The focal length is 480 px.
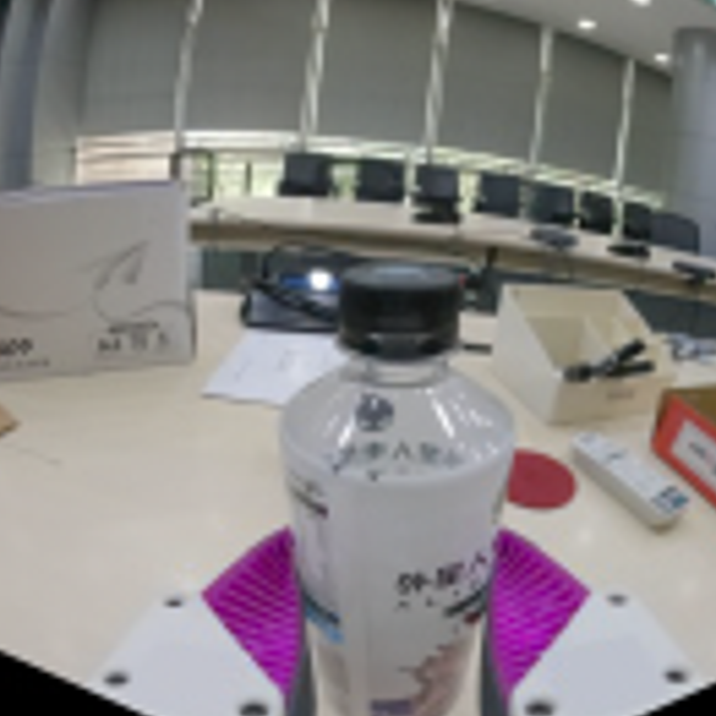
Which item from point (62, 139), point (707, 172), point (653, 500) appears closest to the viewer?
point (653, 500)

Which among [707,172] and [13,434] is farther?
[707,172]

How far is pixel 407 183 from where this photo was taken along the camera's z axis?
4.825 m

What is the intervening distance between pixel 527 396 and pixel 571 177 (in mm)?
5323

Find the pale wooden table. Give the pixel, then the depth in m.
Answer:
(166,500), 0.355 m

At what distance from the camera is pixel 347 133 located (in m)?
4.646

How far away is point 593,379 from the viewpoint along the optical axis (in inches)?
19.65

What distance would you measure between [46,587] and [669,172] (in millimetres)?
4984

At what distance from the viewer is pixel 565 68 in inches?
171.75

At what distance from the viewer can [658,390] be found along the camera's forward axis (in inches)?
21.11

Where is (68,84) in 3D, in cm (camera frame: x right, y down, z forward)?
(-313.8, -280.3, 366.8)

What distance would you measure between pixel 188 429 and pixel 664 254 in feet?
9.514

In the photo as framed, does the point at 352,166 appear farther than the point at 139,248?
Yes

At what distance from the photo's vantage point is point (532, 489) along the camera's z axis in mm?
403

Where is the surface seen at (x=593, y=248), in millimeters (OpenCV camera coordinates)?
(1130, -527, 2071)

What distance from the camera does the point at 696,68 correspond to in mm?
2904

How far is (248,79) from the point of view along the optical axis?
14.021ft

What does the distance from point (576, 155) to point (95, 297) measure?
18.394 feet

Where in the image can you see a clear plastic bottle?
(390, 527)

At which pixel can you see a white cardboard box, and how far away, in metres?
(73, 286), 0.479 metres
